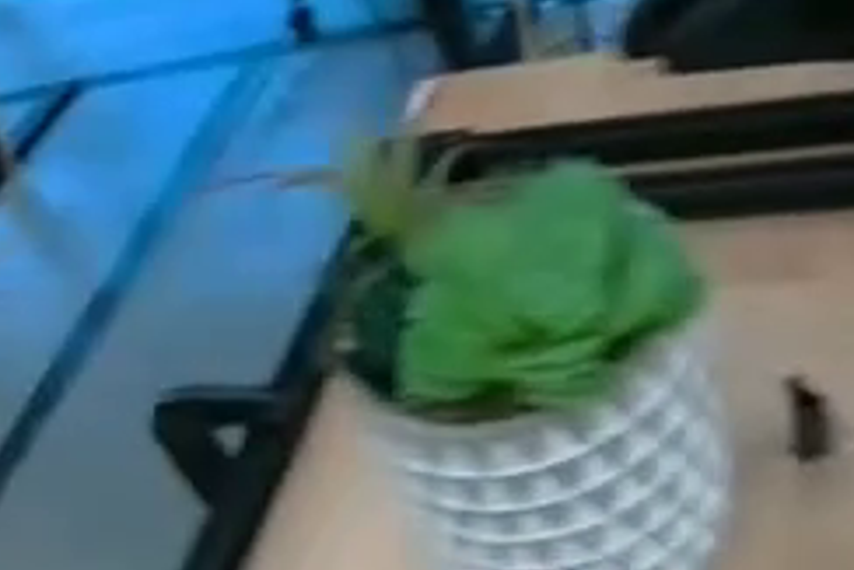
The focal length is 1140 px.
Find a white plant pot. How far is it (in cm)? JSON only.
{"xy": [589, 487], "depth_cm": 37.3}
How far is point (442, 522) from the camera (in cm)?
40.0
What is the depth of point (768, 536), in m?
0.44
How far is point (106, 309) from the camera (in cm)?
220.6
